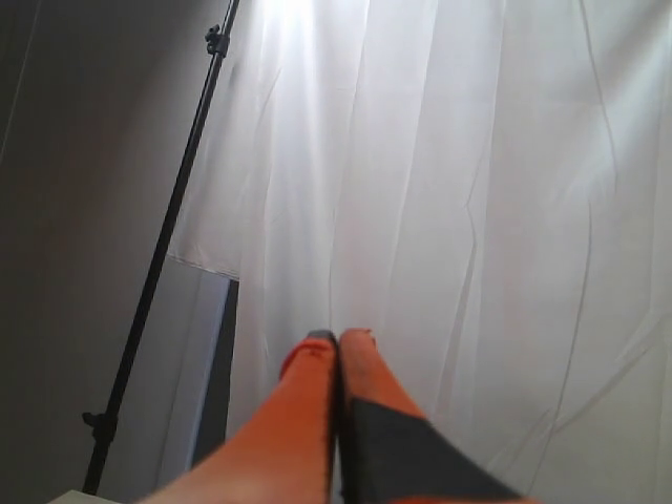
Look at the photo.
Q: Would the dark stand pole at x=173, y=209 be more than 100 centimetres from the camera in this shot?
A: no
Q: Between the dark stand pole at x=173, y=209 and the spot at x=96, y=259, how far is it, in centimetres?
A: Roughly 43.3 centimetres.
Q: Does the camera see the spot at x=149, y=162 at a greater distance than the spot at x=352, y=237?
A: yes
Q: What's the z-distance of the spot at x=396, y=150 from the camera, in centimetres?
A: Depth: 85.3 centimetres.
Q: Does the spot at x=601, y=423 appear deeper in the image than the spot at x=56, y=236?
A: no
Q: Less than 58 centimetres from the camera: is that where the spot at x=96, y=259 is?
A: no
